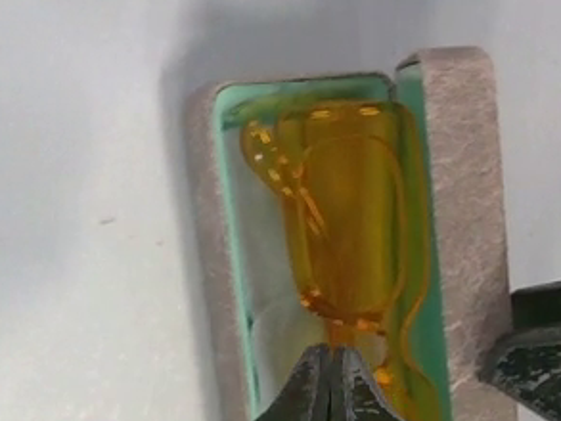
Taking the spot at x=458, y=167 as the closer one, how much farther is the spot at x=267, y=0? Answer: approximately 2.1 in
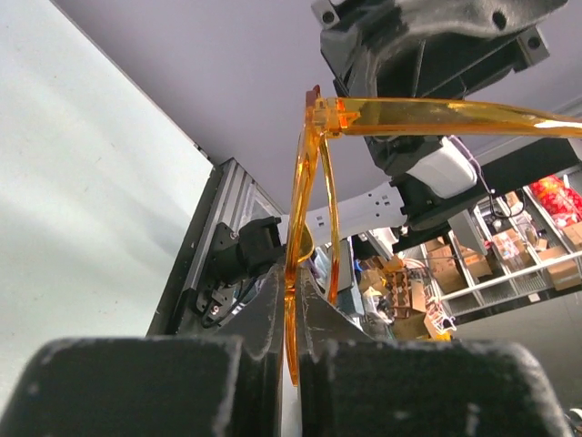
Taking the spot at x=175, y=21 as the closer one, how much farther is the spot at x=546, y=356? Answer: approximately 127.2 in
